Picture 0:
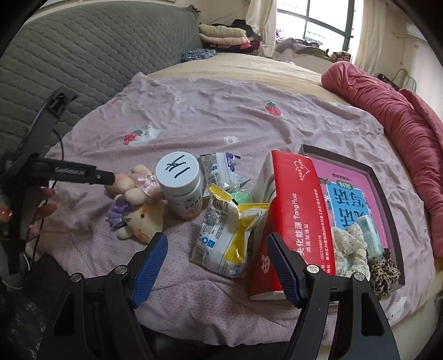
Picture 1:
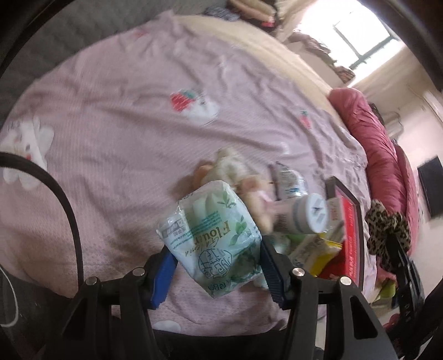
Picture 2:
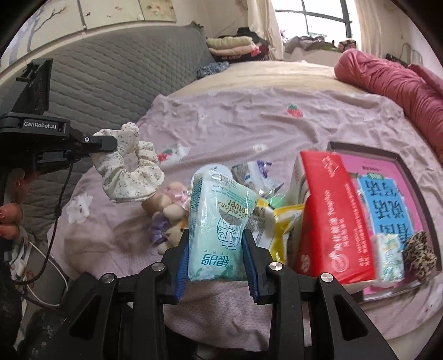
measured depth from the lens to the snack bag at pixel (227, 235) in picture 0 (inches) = 7.5
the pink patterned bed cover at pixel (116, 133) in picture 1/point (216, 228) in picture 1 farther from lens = pink patterned bed cover at pixel (116, 133) in picture 1
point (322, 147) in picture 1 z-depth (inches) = 16.5
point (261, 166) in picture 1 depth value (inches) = 11.3
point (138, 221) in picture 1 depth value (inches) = 6.5
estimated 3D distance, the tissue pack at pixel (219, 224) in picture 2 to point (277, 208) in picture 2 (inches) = 4.2
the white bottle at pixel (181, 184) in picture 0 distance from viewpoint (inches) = 6.7
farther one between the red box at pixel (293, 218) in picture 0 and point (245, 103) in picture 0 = point (245, 103) in picture 0
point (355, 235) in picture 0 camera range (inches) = 6.6
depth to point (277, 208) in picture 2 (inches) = 7.4
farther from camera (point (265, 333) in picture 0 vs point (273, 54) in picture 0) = point (273, 54) in picture 0
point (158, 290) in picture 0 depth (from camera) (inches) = 7.1
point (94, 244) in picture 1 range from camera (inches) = 5.3
